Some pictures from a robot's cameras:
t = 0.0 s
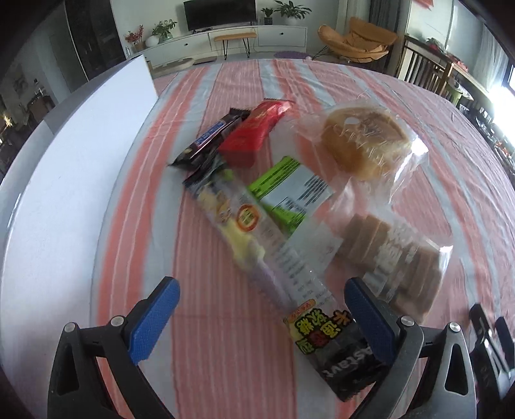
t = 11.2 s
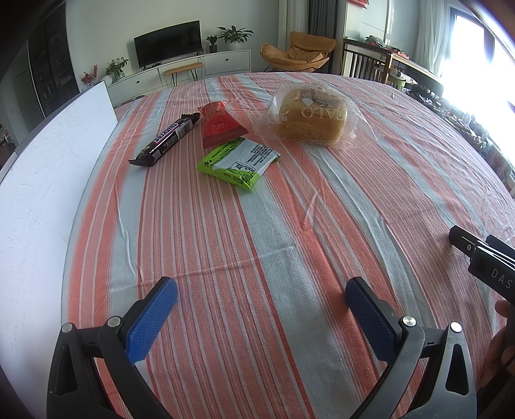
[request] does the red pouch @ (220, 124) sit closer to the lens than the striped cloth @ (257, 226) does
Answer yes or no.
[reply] No
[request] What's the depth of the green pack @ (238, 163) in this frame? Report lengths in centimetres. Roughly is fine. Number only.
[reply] 16
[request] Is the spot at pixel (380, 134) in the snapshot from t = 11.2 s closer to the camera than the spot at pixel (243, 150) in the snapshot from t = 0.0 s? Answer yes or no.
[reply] No
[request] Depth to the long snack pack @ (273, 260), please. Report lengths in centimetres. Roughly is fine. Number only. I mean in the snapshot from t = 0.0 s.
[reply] 12
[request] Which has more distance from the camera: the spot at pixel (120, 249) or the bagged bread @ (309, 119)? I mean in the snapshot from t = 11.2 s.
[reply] bagged bread @ (309, 119)
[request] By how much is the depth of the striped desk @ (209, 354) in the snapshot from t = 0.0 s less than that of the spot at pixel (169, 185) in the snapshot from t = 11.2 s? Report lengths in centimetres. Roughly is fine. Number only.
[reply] 6
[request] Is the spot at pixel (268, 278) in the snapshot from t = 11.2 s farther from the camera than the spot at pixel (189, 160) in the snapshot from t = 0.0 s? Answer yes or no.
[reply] No
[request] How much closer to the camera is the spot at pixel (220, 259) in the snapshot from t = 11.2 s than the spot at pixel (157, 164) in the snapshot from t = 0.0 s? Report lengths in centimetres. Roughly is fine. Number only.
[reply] 6
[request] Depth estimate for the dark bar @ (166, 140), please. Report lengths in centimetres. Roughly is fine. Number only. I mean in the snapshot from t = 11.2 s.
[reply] 19
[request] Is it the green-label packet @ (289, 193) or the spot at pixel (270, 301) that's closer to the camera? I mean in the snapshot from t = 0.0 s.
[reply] spot at pixel (270, 301)
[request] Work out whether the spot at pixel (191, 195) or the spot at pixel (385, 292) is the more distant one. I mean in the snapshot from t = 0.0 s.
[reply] spot at pixel (191, 195)
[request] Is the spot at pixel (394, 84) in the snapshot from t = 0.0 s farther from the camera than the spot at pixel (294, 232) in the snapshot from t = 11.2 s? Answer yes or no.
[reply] Yes
